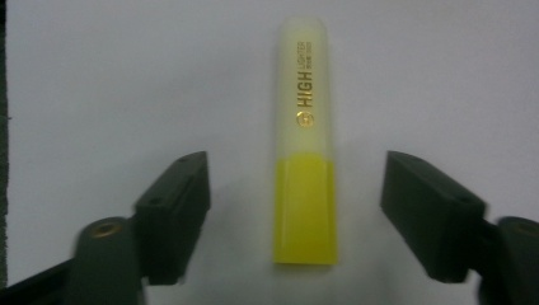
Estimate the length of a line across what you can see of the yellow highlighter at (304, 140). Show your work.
Physical size ≈ 2.4 cm
Opposite edges: (277, 140), (329, 140)
Size in pixels = 329 − 277 = 52 px
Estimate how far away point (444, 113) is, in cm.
13.9
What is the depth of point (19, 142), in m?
0.133
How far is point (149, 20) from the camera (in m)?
0.162
